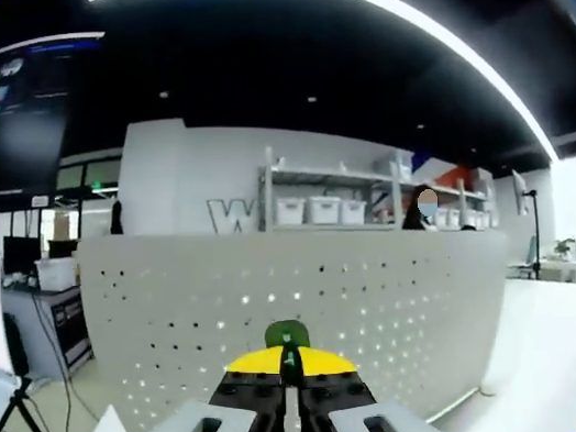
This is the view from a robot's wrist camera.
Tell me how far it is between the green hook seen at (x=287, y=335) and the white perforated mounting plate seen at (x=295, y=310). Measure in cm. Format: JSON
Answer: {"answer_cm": 11.5}
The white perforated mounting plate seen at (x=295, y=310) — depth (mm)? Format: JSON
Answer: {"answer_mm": 222}
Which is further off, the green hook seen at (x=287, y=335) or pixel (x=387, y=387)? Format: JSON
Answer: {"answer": "pixel (x=387, y=387)"}
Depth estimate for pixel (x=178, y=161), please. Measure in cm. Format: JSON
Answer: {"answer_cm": 259.7}
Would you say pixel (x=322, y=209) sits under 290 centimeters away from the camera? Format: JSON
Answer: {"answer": true}
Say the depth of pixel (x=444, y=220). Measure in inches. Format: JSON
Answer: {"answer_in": 106.1}
